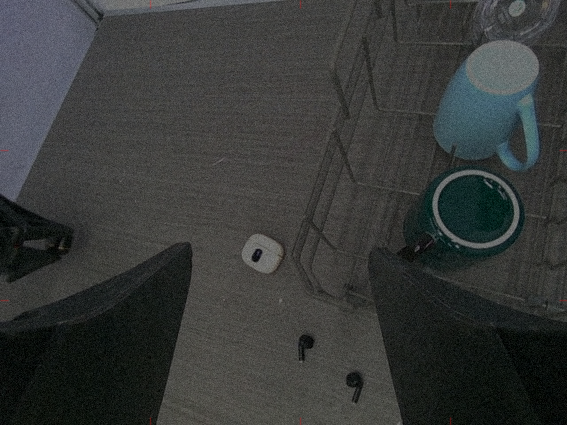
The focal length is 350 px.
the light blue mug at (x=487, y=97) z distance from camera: 0.305 m
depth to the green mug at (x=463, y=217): 0.291 m
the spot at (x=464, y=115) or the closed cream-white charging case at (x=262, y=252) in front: the spot at (x=464, y=115)
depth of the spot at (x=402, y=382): 0.108 m
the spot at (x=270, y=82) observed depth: 0.566 m
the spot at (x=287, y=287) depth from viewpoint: 0.447 m
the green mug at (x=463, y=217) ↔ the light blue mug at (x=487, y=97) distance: 0.111 m
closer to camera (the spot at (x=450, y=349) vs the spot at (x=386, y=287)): the spot at (x=450, y=349)
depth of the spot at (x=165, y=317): 0.118 m
